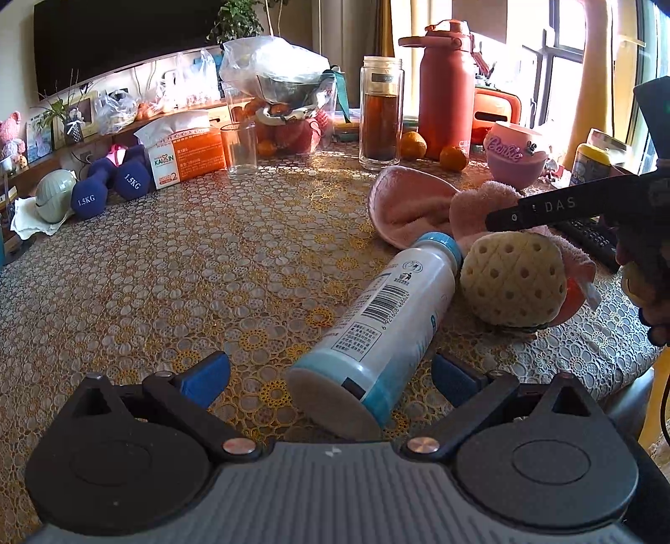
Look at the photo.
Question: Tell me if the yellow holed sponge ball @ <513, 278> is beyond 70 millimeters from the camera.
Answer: Yes.

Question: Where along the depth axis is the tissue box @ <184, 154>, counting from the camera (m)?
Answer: Approx. 0.416 meters.

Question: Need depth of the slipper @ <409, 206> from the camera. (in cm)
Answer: Approx. 30.1 centimeters.

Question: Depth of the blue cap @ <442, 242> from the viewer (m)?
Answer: Approx. 0.213 meters.

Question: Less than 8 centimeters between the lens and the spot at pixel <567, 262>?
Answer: No.

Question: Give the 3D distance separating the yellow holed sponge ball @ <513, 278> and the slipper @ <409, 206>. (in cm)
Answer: Approx. 15.8 centimeters.

